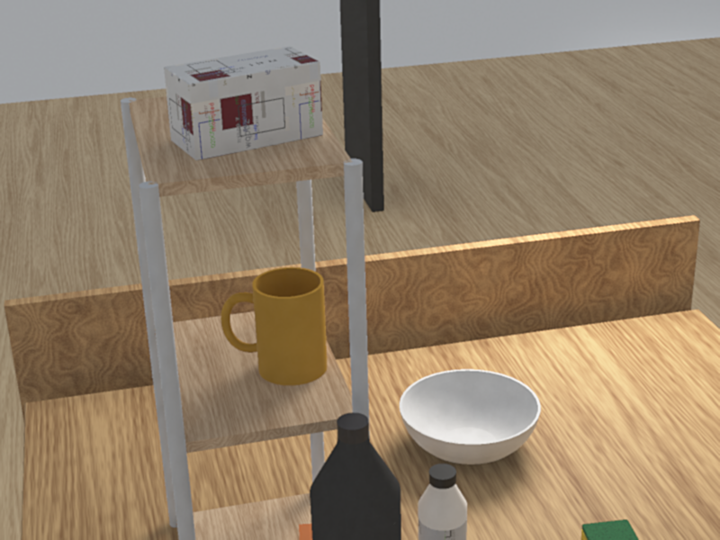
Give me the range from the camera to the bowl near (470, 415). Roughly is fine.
1.7 m
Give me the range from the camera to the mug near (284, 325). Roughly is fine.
1.2 m
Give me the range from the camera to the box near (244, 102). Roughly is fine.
1.1 m
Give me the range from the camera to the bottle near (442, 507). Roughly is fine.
1.3 m
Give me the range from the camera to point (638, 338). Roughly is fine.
1.9 m
